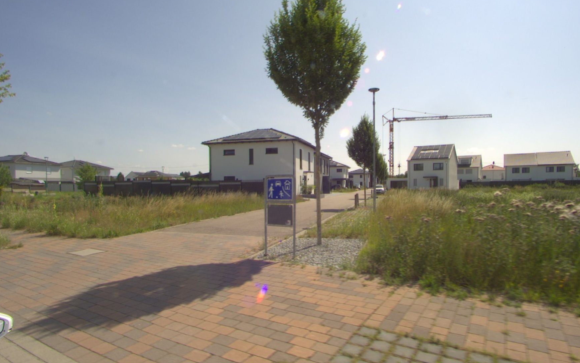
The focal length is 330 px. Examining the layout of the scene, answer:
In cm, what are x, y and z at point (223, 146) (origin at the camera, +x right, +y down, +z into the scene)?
(-775, -399, 3873)

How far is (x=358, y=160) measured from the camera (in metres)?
21.7

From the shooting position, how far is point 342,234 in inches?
364

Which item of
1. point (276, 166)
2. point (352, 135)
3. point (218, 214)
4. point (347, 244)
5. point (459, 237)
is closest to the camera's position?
point (459, 237)

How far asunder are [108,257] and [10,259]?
2089 mm

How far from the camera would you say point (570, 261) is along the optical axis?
409 cm

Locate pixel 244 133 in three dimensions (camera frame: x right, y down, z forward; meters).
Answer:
(-5.64, -5.80, 41.16)

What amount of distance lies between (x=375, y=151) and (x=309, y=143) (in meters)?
20.3

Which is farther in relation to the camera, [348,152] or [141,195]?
[141,195]

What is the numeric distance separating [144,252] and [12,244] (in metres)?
3.88

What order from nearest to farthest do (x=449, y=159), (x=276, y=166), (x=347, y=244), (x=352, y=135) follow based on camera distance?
1. (x=347, y=244)
2. (x=352, y=135)
3. (x=276, y=166)
4. (x=449, y=159)

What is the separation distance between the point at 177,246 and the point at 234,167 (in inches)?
1204

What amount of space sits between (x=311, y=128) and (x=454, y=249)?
384cm

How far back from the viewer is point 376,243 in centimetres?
638

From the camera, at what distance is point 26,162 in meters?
65.5

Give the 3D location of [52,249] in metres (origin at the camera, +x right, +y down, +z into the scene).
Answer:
(-5.78, 1.59, 8.11)

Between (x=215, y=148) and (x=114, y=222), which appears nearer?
(x=114, y=222)

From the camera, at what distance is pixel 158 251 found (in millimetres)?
7571

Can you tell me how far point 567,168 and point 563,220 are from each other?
94727 mm

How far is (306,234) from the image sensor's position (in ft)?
31.8

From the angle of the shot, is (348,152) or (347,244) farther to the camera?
(348,152)

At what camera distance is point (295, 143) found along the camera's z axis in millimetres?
36125

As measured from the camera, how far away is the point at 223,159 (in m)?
38.7
